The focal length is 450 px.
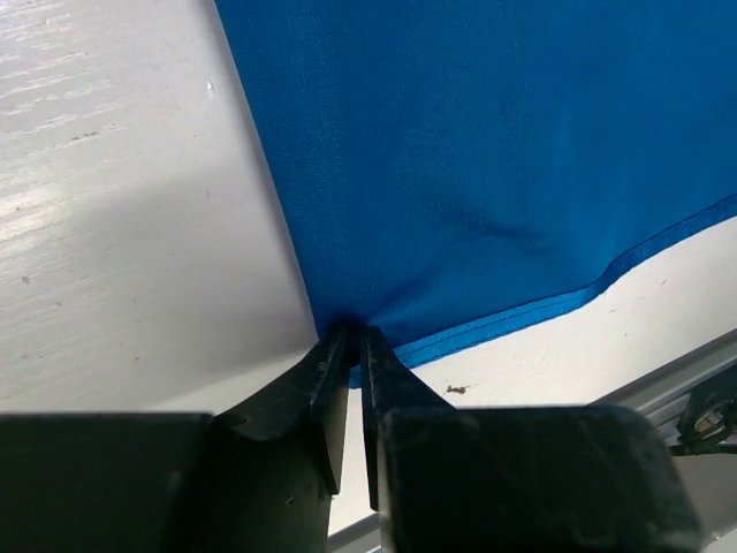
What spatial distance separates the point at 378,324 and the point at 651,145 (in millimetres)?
115

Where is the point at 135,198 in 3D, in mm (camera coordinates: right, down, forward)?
(-55, -19, 103)

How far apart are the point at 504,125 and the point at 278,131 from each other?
6.5 cm

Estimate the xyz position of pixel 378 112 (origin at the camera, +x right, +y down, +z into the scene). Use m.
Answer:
(0.002, -0.043, 0.113)

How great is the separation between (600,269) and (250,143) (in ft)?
0.49

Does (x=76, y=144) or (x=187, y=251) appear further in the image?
(x=187, y=251)

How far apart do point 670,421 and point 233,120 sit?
372 millimetres

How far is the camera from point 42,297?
107 mm

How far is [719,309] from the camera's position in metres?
0.26

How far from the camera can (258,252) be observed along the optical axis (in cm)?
12.3

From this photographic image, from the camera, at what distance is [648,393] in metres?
0.28

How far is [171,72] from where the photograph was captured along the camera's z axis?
0.302ft

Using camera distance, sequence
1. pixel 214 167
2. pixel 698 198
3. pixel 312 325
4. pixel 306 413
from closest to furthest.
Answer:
1. pixel 306 413
2. pixel 214 167
3. pixel 312 325
4. pixel 698 198

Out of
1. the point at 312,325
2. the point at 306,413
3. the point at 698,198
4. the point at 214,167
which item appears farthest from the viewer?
the point at 698,198

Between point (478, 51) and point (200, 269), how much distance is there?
91mm

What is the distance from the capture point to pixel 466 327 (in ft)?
0.57

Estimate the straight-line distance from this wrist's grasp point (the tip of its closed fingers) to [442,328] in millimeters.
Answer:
39

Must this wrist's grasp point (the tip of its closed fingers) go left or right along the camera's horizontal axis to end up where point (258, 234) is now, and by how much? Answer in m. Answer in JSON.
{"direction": "left", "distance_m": 0.024}

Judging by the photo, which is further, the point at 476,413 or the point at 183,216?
the point at 183,216

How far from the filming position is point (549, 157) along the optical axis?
0.466 ft

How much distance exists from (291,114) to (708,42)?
0.14m

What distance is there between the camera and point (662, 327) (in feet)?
0.79

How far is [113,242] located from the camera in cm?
10.7

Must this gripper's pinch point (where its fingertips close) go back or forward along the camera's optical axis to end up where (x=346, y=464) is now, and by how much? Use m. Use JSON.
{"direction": "forward", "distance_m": 0.048}

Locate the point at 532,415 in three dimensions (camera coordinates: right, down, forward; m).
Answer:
(0.012, 0.010, 0.033)

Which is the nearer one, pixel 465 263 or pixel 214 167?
pixel 214 167

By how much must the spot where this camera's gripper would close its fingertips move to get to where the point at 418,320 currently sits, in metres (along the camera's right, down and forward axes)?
(0.023, -0.003, 0.012)
